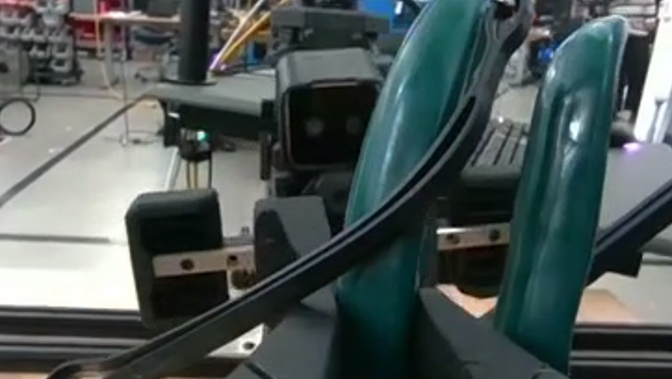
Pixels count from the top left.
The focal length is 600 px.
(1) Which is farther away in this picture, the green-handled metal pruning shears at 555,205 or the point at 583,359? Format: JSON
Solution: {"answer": "point at 583,359"}
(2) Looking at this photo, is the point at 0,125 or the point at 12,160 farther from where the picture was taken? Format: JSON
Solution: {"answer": "point at 0,125"}
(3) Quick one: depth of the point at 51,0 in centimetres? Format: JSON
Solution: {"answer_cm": 459.6}
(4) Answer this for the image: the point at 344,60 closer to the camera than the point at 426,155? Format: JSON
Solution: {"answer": false}
